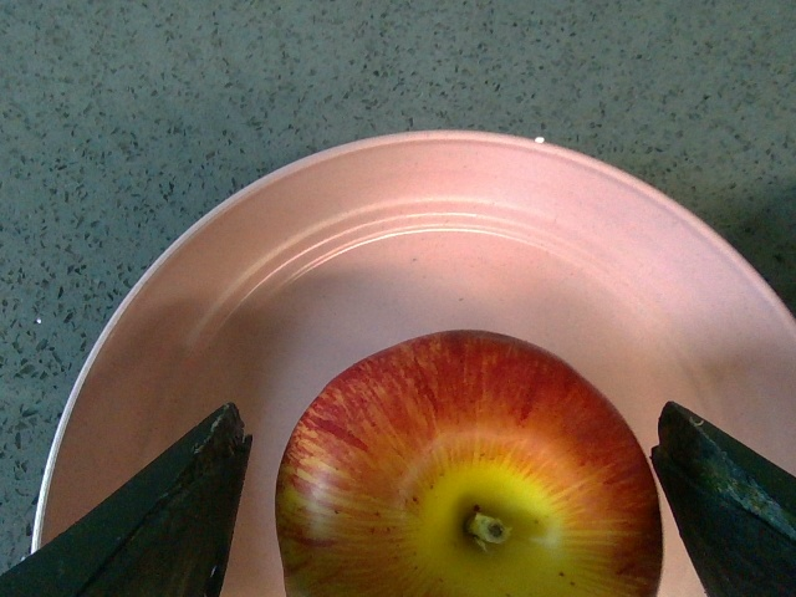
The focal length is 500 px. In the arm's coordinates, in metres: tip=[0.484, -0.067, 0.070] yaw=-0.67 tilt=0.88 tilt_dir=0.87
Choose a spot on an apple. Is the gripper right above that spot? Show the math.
Apple: at (469, 472)
Spot straight below the gripper: (441, 409)
Gap right in the picture ≈ 0.003 m
Gap up in the picture ≈ -0.013 m
Picture right, in the arm's axes = (cos(yaw), sin(yaw)) = (cos(-0.67), sin(-0.67)) = (0.784, -0.621)
Picture up, in the arm's axes = (-sin(yaw), cos(yaw)) = (0.621, 0.784)
Move = gap right · picture right + gap up · picture up = 0.003 · (0.784, -0.621) + (-0.013) · (0.621, 0.784) = (-0.006, -0.012) m
Goal = tip + move = (0.484, -0.067) + (-0.006, -0.012) = (0.478, -0.079) m
Distance to move = √((-0.006)² + (-0.012)²) = 0.013 m
Lined up (within 0.02 m)? 0.013 < 0.02, so yes
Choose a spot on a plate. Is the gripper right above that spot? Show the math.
Plate: at (411, 168)
Spot straight below the gripper: (441, 409)
Gap right in the picture ≈ -0.005 m
Gap up in the picture ≈ 0.077 m
Picture right, in the arm's axes = (cos(yaw), sin(yaw)) = (cos(-0.67), sin(-0.67)) = (0.784, -0.621)
Picture up, in the arm's axes = (-sin(yaw), cos(yaw)) = (0.621, 0.784)
Move = gap right · picture right + gap up · picture up = -0.005 · (0.784, -0.621) + 0.077 · (0.621, 0.784) = (0.044, 0.063) m
Goal = tip + move = (0.484, -0.067) + (0.044, 0.063) = (0.528, -0.004) m
Distance to move = √(0.044² + 0.063²) = 0.077 m
Lined up (within 0.02 m)? 0.077 ≥ 0.02, so no
